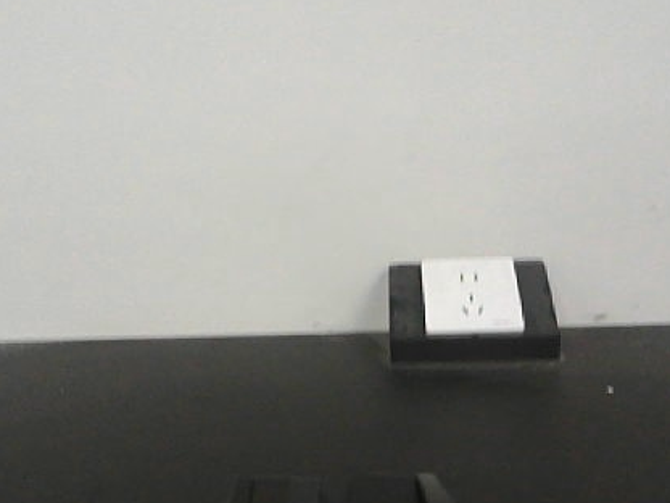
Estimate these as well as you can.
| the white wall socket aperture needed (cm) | 8.1 |
